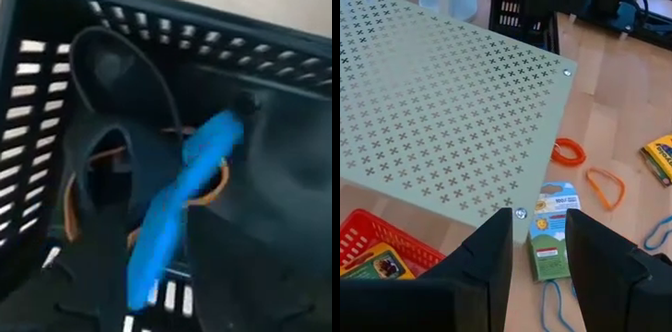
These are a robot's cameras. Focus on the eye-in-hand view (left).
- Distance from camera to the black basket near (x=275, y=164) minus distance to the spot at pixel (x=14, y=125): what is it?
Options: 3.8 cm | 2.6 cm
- 3.8 cm
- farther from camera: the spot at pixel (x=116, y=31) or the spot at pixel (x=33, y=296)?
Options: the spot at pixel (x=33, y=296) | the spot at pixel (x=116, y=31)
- the spot at pixel (x=116, y=31)
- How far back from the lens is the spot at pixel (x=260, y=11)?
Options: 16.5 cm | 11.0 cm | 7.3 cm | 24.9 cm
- 16.5 cm
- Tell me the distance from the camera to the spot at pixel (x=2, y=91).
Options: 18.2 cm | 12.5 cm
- 12.5 cm
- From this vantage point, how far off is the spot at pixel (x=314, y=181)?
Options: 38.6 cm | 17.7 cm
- 17.7 cm
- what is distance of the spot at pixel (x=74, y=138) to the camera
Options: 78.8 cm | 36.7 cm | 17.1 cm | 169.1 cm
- 17.1 cm
